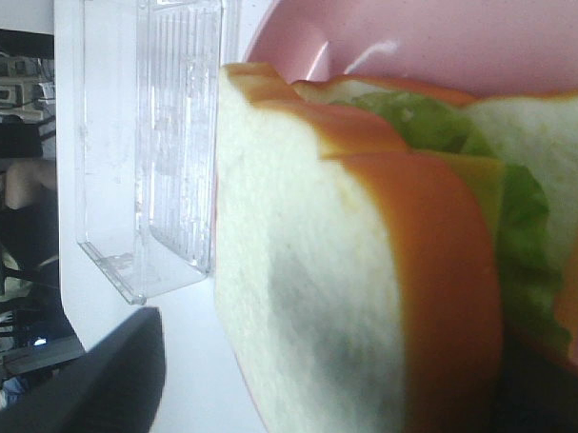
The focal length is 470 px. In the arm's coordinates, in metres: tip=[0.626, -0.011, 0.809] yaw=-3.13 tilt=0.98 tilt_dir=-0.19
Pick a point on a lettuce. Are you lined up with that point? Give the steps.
Lettuce: at (430, 124)
Spot straight below the gripper: (452, 283)
Gap right in the image ≈ 0.007 m, ignoring height (the point only appears left of the landing spot because of the viewpoint)
Gap up in the image ≈ 0.053 m
Image right, in the arm's axes = (cos(yaw), sin(yaw)) = (cos(-3.13), sin(-3.13)) = (-1.000, -0.012)
Image up, in the arm's axes = (-sin(yaw), cos(yaw)) = (0.012, -1.000)
Move = gap right × image right + gap up × image up = 0.007 × (-1.000, -0.012) + 0.053 × (0.012, -1.000) = (-0.006, -0.053) m
Goal = tip + move = (0.626, -0.011) + (-0.006, -0.053) = (0.620, -0.064) m
Length of the move = √((-0.006)² + (-0.053)²) = 0.053 m
Lined up (within 0.02 m)? 0.053 ≥ 0.02, so no
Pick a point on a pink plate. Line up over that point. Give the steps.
Pink plate: at (477, 47)
Spot straight below the gripper: (452, 283)
Gap right in the image ≈ 0.001 m
Gap up in the image ≈ 0.076 m
Image right, in the arm's axes = (cos(yaw), sin(yaw)) = (cos(-3.13), sin(-3.13)) = (-1.000, -0.012)
Image up, in the arm's axes = (-sin(yaw), cos(yaw)) = (0.012, -1.000)
Move = gap right × image right + gap up × image up = 0.001 × (-1.000, -0.012) + 0.076 × (0.012, -1.000) = (0.000, -0.076) m
Goal = tip + move = (0.626, -0.011) + (0.000, -0.076) = (0.626, -0.087) m
Length of the move = √(0.000² + (-0.076)²) = 0.076 m
Lined up before moving (within 0.02 m)? 0.076 ≥ 0.02, so no
